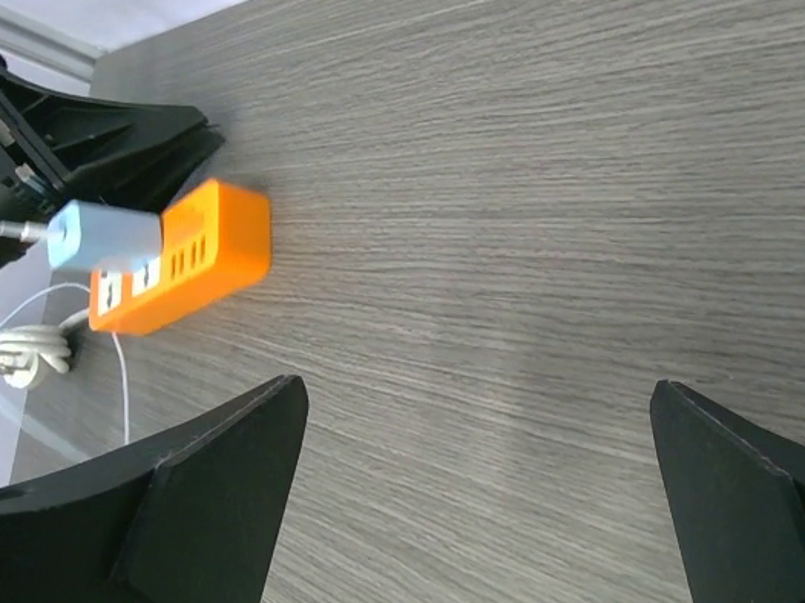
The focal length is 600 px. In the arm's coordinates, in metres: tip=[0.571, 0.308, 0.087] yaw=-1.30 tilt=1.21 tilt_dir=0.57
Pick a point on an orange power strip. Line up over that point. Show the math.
Orange power strip: at (216, 230)
Where the gripper would land: (591, 412)
Error right in the image ≈ -0.185 m
Error up in the image ≈ 0.095 m
Image right, in the arm's axes = (cos(yaw), sin(yaw)) = (cos(-1.30), sin(-1.30)) = (0.267, -0.964)
Image up, in the arm's axes = (-sin(yaw), cos(yaw)) = (0.964, 0.267)
Move = error right × image right + error up × image up = -0.185 × (0.267, -0.964) + 0.095 × (0.964, 0.267) = (0.042, 0.204) m
New position = tip + move = (0.571, 0.308) + (0.042, 0.204) = (0.613, 0.512) m
Distance to move = √(0.042² + 0.204²) = 0.208 m
Already lined up (within 0.02 m)? 0.208 ≥ 0.02, so no
